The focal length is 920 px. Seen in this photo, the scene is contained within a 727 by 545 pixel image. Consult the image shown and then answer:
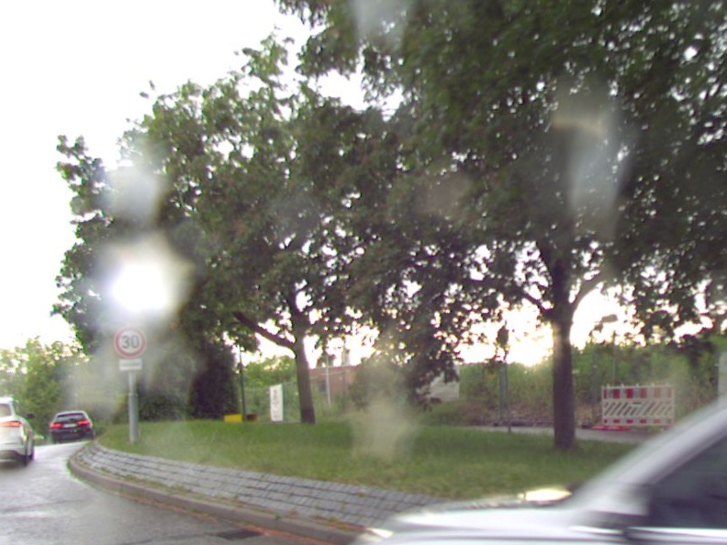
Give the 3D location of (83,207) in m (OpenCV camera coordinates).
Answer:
(-6.10, -1.32, 21.42)

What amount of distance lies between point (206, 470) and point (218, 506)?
208cm

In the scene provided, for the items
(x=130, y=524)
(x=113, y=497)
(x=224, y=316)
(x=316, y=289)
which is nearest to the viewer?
(x=130, y=524)

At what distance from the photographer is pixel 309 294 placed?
1518cm

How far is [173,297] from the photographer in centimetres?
2144

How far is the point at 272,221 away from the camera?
16.7 metres

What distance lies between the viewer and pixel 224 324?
23456mm

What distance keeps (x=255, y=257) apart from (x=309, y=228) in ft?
6.98

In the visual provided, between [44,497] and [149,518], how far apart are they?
394cm

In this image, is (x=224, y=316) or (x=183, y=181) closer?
(x=183, y=181)

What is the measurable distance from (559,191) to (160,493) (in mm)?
6682

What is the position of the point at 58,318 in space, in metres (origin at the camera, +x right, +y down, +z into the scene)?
(-9.83, 1.55, 31.41)

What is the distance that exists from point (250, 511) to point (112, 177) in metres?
13.2

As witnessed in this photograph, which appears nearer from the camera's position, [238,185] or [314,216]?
[238,185]

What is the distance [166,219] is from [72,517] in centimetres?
1049

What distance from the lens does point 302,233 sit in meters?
17.3

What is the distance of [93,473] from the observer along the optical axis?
16.9 m

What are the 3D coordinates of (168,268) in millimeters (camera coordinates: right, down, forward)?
(-4349, -42, 21638)

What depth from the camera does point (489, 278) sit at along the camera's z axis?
15256mm

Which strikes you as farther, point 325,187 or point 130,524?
point 325,187

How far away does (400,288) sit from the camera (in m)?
13.9

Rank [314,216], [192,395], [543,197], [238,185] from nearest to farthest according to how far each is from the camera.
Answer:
[543,197] < [238,185] < [314,216] < [192,395]

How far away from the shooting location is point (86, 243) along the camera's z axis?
23.1 meters
